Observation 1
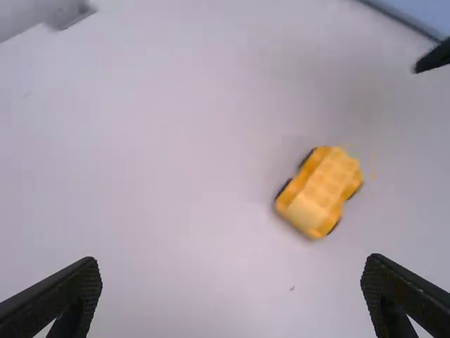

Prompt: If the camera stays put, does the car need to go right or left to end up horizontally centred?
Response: Left

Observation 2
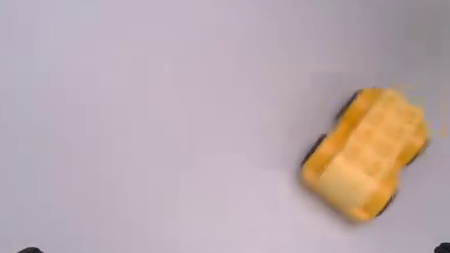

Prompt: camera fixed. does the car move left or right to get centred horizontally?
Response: Left

